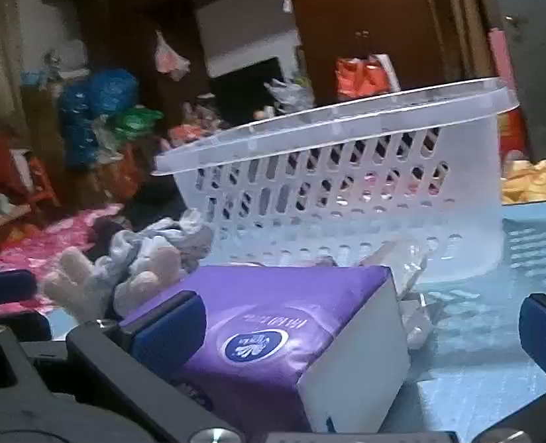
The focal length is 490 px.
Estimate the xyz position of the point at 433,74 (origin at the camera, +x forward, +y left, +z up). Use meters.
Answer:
(2.380, -0.814, 0.761)

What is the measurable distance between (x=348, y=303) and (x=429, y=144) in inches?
5.93

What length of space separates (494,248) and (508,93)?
0.114 m

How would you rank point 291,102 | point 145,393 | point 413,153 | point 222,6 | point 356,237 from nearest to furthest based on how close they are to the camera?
point 145,393 < point 413,153 < point 356,237 < point 291,102 < point 222,6

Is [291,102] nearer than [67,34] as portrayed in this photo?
Yes

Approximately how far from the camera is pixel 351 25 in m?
2.519

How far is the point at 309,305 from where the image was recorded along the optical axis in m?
0.204

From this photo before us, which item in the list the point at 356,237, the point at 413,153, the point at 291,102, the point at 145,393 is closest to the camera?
the point at 145,393

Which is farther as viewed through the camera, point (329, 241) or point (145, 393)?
point (329, 241)

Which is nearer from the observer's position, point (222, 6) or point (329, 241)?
point (329, 241)

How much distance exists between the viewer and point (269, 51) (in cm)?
334.7

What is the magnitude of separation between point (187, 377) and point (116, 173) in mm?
3215

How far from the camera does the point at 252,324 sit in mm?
199

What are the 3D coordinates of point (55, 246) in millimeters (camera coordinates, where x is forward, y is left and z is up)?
(1962, 928, -116)

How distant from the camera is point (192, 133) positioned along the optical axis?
335.3 centimetres

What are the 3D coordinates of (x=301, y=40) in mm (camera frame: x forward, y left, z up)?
(2705, -144, 1036)

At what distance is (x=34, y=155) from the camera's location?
3535 mm

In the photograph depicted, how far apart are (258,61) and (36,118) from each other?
1.796 m

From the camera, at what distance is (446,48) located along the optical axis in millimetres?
2370

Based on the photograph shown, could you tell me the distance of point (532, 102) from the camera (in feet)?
7.930

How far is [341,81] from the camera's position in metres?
2.602

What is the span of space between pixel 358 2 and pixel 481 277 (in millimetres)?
2466

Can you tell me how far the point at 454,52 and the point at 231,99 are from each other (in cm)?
155.6
